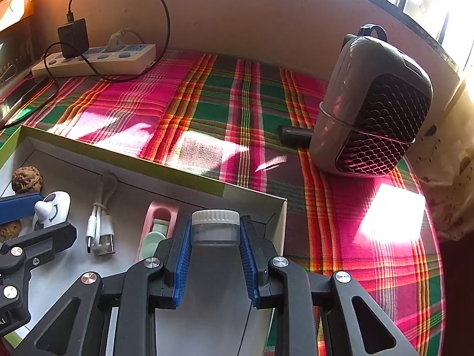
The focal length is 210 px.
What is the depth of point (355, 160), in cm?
15.3
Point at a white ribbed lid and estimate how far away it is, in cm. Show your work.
Location: (211, 215)
Opposite edges: (191, 217), (239, 217)
Apparent size = 239 - 191 = 48 px
True size ≈ 2.6 cm
Depth = focal length × true size / apparent size = 210 × 2.6 / 48 = 11.4 cm
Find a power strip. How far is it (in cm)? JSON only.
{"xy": [132, 58], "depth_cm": 25.4}
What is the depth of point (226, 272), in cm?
12.0
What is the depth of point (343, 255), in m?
0.132
